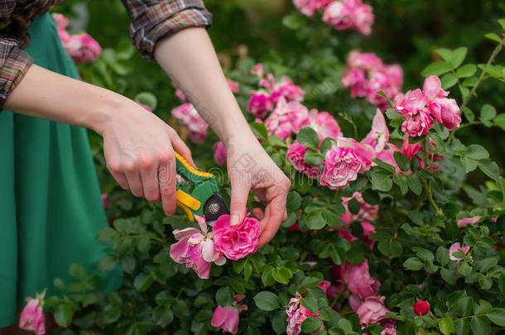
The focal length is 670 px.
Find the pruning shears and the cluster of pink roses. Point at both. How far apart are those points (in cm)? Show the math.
Pruning shears: at (199, 193), depth ≈ 87.8 cm
Cluster of pink roses: at (214, 243), depth ≈ 86.3 cm
Difference across the image ≈ 6.8 cm
Depth difference = 87.8 - 86.3 = 1.5 cm
Distance = √(difference across the image² + depth difference²) = √(6.8² + 1.5²) = 7.0 cm
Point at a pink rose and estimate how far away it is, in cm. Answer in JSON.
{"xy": [196, 249], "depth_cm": 87.2}
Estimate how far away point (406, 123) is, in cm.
89.4
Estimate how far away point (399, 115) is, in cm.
91.4
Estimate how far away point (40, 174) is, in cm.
105.3
